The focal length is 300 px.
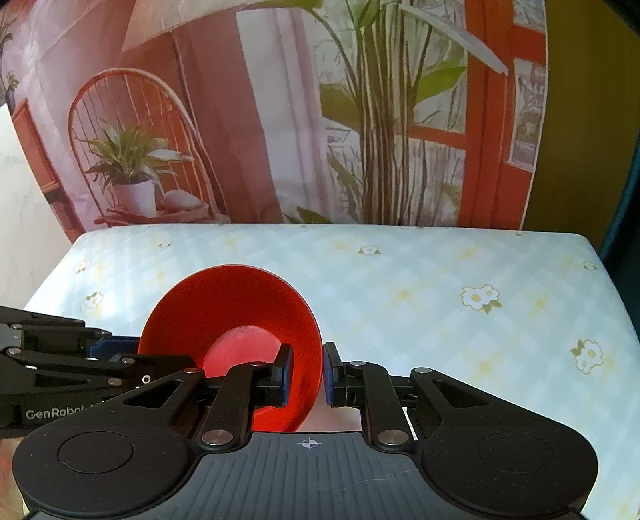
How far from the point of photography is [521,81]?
0.762 feet

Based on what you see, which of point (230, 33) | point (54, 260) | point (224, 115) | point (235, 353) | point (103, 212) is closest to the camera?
point (235, 353)

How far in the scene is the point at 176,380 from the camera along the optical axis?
0.080m

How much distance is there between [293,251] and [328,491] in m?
0.342

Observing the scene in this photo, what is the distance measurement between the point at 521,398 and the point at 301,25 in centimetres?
45.9

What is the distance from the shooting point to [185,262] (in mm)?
395

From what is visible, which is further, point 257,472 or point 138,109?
point 138,109

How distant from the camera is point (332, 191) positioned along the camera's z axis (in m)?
0.441

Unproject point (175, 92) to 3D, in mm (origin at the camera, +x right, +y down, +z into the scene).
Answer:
(-211, -296, 372)

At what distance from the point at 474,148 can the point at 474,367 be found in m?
0.273

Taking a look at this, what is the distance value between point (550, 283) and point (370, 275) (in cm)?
22.3

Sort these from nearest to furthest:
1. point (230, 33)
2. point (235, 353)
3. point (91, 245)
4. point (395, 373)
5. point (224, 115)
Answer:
point (235, 353)
point (395, 373)
point (230, 33)
point (224, 115)
point (91, 245)

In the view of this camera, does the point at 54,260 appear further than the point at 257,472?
Yes

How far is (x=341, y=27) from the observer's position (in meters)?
0.263

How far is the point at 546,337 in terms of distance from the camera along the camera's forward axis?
0.724 feet

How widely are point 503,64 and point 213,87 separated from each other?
0.393m

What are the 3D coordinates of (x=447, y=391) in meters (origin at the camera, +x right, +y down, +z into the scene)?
(0.040, 0.033, 0.076)

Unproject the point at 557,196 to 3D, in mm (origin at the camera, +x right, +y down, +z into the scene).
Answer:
(360, -119, 309)

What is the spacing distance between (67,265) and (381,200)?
2.009 ft

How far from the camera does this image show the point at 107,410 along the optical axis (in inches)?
2.24

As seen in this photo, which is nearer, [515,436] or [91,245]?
[515,436]

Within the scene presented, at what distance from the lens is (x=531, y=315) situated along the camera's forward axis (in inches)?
9.60

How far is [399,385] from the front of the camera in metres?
0.085
